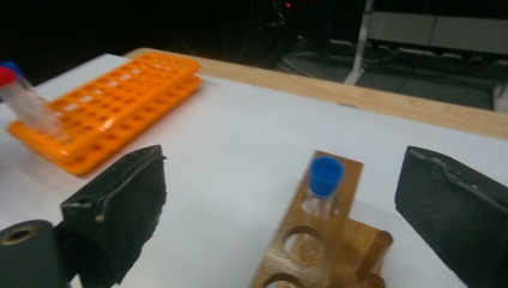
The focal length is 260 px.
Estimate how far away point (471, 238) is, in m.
0.065
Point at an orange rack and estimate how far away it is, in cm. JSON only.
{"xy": [113, 107], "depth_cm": 33.6}
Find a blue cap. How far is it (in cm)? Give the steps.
Pixel: (327, 169)
Edges: (326, 156), (326, 197)
Span in the image = 197 - 156 = 41 px
Real span ≈ 2.0 cm
Distance from the camera = focal length × real span / span in the image = 260 × 2.0 / 41 = 12.7 cm
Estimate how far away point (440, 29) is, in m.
1.324
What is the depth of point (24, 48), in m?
0.926
